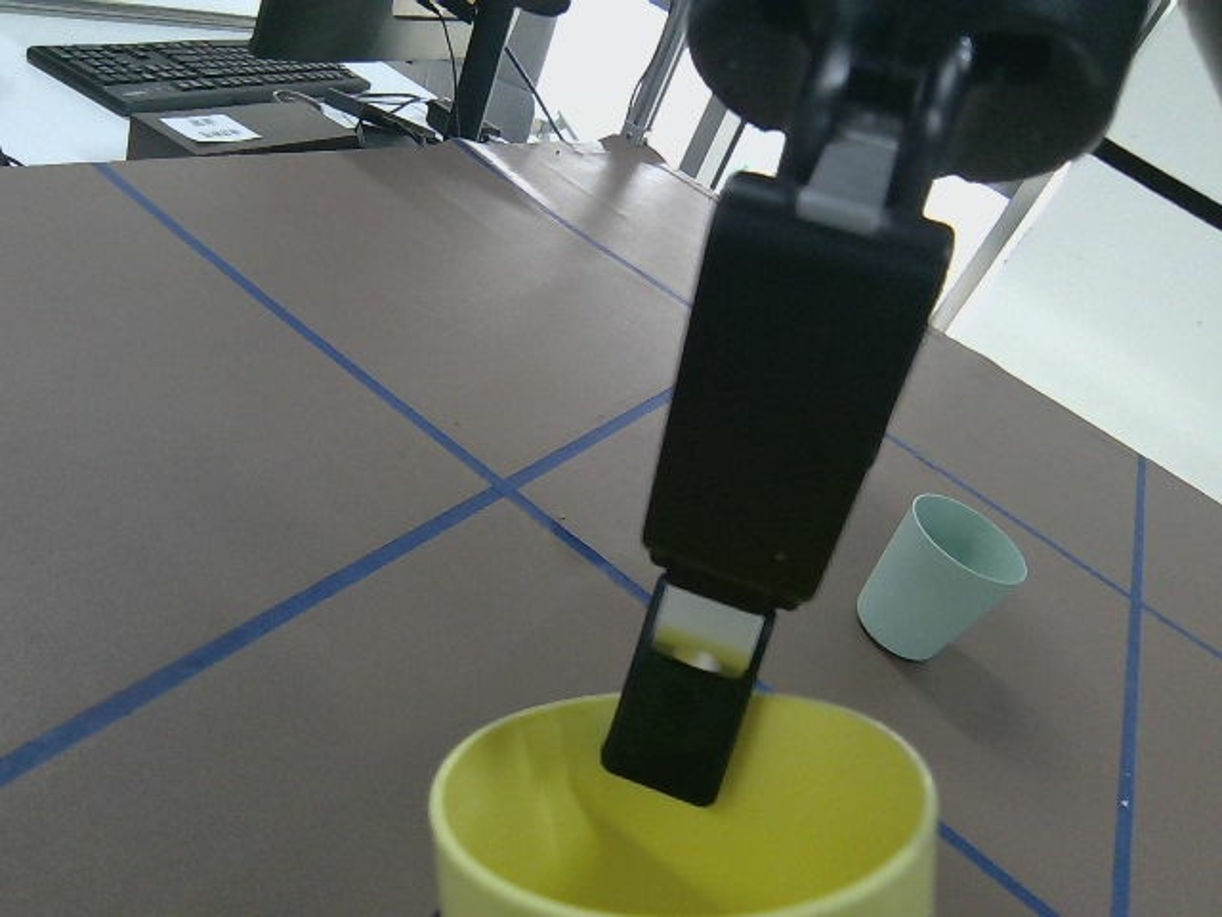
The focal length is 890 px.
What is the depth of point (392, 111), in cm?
113.8
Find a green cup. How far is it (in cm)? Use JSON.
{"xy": [948, 564], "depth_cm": 50.6}
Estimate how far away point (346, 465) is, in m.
0.492
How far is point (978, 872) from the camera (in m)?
0.443
